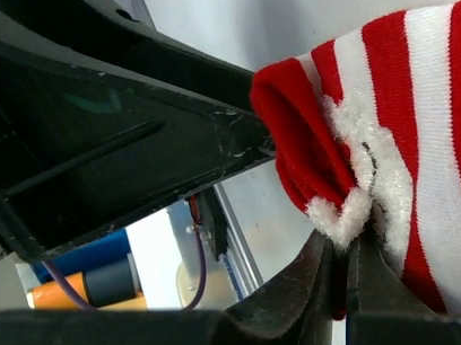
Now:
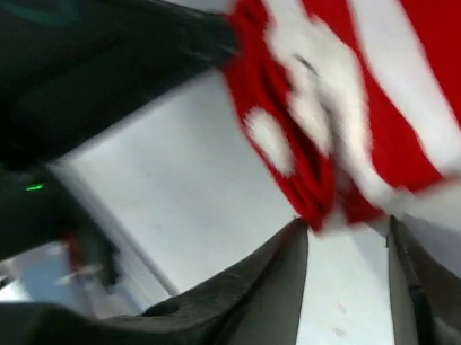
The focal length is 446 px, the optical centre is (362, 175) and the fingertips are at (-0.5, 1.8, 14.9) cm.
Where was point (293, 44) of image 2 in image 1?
[355, 125]
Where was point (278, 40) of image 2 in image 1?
[341, 113]
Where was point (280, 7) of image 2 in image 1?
[351, 81]
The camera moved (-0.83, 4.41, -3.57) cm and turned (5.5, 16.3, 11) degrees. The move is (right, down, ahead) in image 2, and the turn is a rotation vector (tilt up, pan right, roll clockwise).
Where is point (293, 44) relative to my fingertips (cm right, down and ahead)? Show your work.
In image 1: (355, 125)
Lens distortion: small
With the camera's turn undone = (355, 125) rotated by (-5.5, -16.3, -11) degrees = (219, 182)
Disparity in y = 182 - 44 = 138 px
Pixels from centre = 182 - 175 = 7 px
Depth = (focal length × move down - pixels from centre × move ahead) / disparity = (446 × 4.41 - 7 × (-3.57)) / 138 = (1966.86 - (-24.99)) / 138 = 1991.85 / 138 = 14.4 cm
Right of the camera = (x - centre x) × depth / focal length = (293 - 362) × 14.4 / 446 = -2.2 cm
Down from the camera = (y - centre y) × depth / focal length = (44 - 175) × 14.4 / 446 = -4.2 cm
From the fingertips = (right, down, depth) - fingertips = (-2.2, -4.2, 14.4) - (-0.5, 1.8, 14.9) = (-1.7, -6.0, -0.5) cm
Between the fingers? no
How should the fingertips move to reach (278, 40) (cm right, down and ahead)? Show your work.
In image 1: (341, 113)
Lens distortion: small
With the camera's turn undone = (341, 113) rotated by (-5.5, -16.3, -11) degrees = (202, 172)
Disparity in y = 172 - 40 = 132 px
Pixels from centre = 172 - 175 = -3 px
Depth = (focal length × move down - pixels from centre × move ahead) / disparity = (446 × 4.41 - (-3) × (-3.57)) / 132 = (1966.86 - 10.71) / 132 = 1956.15 / 132 = 14.8 cm
Right of the camera = (x - centre x) × depth / focal length = (278 - 362) × 14.8 / 446 = -2.8 cm
Down from the camera = (y - centre y) × depth / focal length = (40 - 175) × 14.8 / 446 = -4.5 cm
From the fingertips = (right, down, depth) - fingertips = (-2.8, -4.5, 14.8) - (-0.5, 1.8, 14.9) = (-2.3, -6.3, -0.1) cm
Between the fingers? no
